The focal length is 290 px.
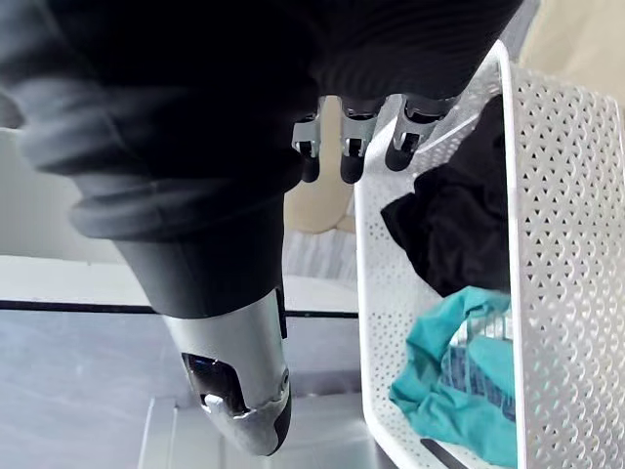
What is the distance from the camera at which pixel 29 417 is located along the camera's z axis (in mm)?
416

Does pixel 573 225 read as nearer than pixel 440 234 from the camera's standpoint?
Yes

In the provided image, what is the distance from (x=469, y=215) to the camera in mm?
338

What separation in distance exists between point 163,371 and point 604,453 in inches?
19.09

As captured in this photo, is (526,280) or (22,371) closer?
(526,280)

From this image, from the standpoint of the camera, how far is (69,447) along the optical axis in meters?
0.455

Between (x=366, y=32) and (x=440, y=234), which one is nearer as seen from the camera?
(x=366, y=32)

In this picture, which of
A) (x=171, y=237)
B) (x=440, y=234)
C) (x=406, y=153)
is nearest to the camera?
(x=171, y=237)

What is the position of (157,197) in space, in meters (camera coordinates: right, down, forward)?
(-0.023, -0.008, 0.047)

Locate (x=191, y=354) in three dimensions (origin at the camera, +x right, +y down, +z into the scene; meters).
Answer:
(-0.025, 0.024, 0.065)

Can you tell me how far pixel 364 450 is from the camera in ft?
1.248

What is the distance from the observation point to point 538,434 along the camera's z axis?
0.210 meters

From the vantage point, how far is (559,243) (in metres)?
0.200

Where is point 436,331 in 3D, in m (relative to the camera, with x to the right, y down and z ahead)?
(0.170, 0.110, 0.382)

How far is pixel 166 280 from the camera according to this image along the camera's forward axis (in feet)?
0.183

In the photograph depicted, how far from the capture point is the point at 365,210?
417 millimetres

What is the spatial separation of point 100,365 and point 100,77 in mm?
480

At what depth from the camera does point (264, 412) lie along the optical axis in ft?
0.248

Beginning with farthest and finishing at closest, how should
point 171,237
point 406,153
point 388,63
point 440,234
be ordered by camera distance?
1. point 440,234
2. point 406,153
3. point 388,63
4. point 171,237

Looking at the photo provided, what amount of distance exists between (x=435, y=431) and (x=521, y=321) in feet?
0.724

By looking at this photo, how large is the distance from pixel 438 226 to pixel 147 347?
16.57 inches

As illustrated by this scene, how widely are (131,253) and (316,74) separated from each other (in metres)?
0.052

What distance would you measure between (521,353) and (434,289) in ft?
0.742
